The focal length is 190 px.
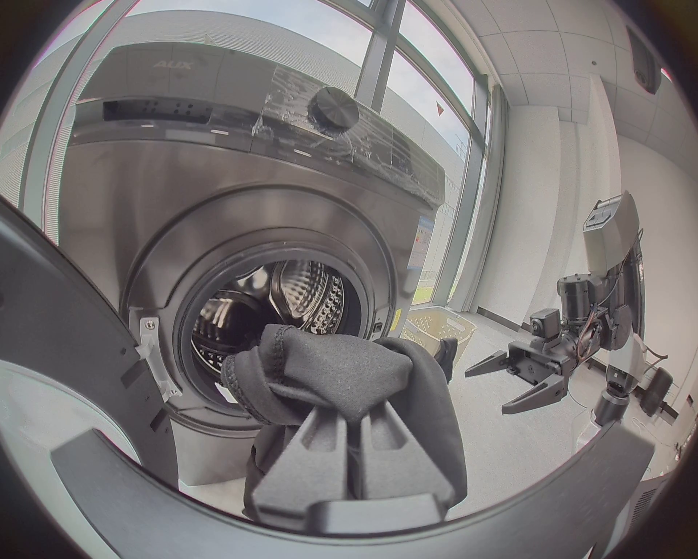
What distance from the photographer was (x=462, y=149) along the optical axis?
1.445 meters

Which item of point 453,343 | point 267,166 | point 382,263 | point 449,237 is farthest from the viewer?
point 449,237

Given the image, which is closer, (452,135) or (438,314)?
(438,314)

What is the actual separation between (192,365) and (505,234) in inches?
101.44

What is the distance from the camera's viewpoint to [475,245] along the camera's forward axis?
1.737 metres

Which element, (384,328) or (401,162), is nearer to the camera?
(401,162)

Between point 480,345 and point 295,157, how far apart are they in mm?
1765

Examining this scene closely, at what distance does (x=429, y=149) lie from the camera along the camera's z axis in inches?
46.07

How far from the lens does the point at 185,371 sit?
0.187m

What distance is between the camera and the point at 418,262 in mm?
403

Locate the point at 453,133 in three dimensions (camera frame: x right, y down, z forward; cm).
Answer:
(93.9, -130.3, 128.9)

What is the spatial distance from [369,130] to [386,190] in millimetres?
92

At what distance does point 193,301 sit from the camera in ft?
0.575

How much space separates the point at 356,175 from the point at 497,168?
2.366 metres

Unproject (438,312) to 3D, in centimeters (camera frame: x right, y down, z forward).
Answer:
(50.1, 18.1, 98.2)

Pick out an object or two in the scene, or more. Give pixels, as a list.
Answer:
- garment [342,371]

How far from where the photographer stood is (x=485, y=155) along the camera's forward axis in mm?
1516

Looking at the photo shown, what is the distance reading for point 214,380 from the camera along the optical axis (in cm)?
25.7
